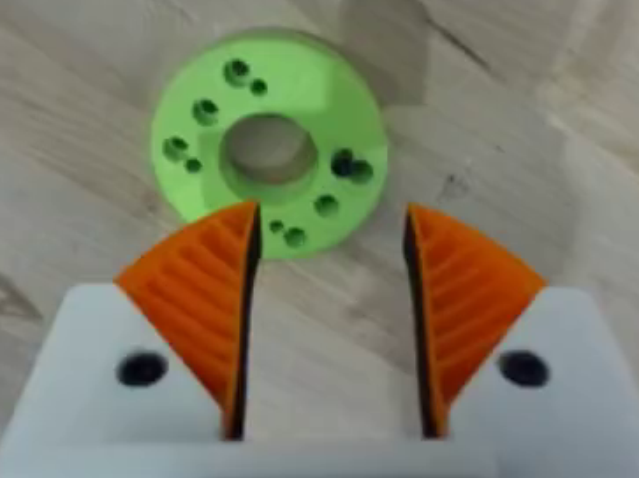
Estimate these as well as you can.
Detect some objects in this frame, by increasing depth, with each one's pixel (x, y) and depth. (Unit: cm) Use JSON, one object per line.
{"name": "green round disc", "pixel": [294, 76], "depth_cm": 22.3}
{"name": "black plastic part", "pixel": [342, 164], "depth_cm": 24.2}

